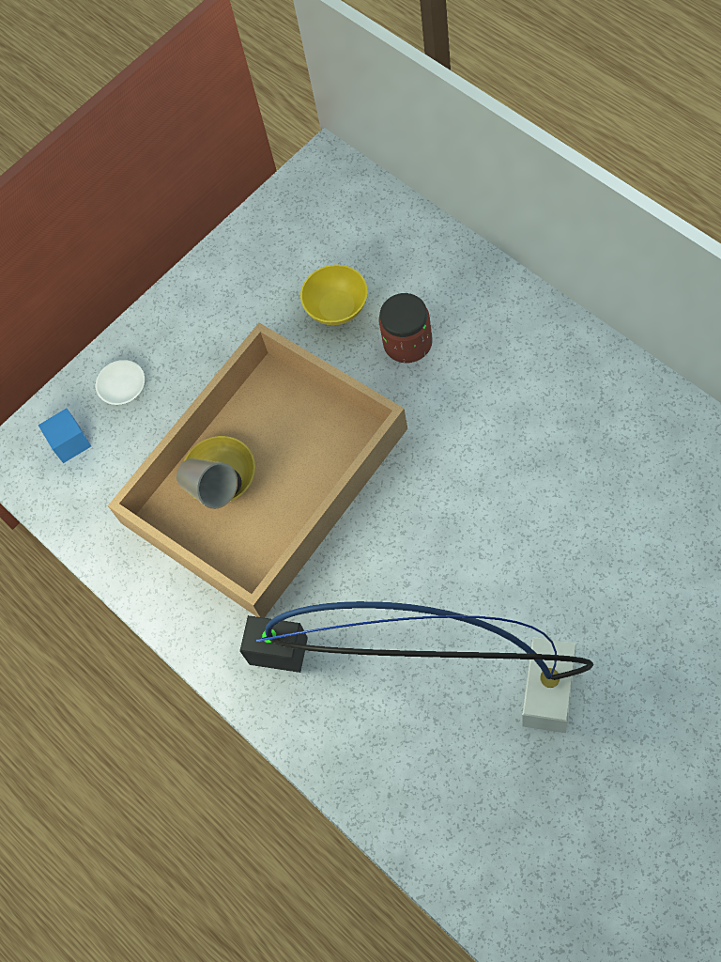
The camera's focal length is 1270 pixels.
**Question:** How far does the camera sit from point [543, 571], in m?
**Answer:** 1.98

**Question:** Please verify whether the lens is less than 1 m from point [363, 461].
**Answer:** Nope.

**Question:** What's the distance from my viewpoint to the cup near [207, 481], in m?
**Answer:** 2.06

**Question:** Depth estimate for the bowl near [333, 294], please. In m, please.
**Answer:** 2.22

**Question:** From where this photo was taken, how far away is the jar near [406, 328], in m?
**Answer:** 2.07

**Question:** Tell me which of point [80, 876] and point [303, 506] is more distant from the lens.
**Answer:** point [80, 876]

